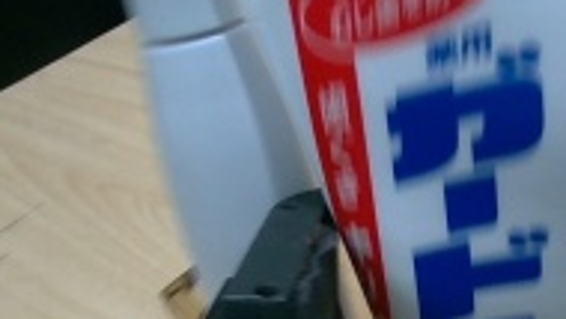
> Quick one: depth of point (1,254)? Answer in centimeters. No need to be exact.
33 centimeters.
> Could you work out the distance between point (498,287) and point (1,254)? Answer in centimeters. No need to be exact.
30 centimeters.
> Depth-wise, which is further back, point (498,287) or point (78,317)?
Point (78,317).
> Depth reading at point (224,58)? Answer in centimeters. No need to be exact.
10 centimeters.
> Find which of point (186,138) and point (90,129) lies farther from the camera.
Point (90,129).
